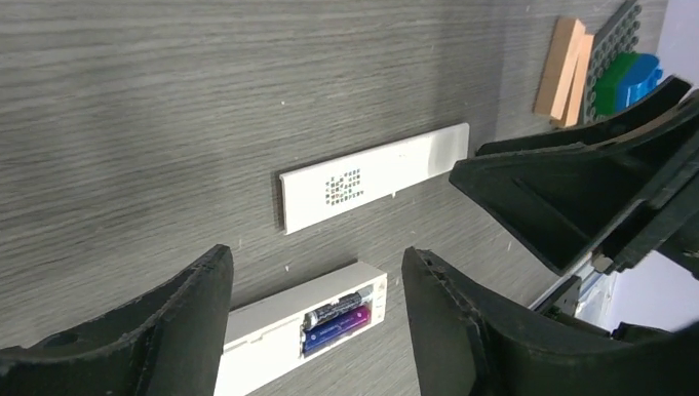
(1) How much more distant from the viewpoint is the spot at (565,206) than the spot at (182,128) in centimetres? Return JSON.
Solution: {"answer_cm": 7.1}
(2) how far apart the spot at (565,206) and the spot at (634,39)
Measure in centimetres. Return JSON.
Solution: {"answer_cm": 33.7}
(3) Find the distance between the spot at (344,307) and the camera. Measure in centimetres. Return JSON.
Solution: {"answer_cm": 21.5}
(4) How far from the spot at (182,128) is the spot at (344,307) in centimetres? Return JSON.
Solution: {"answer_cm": 11.2}
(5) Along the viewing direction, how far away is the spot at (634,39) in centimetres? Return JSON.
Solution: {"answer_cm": 46.1}
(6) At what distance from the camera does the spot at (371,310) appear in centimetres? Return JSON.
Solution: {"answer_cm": 23.2}
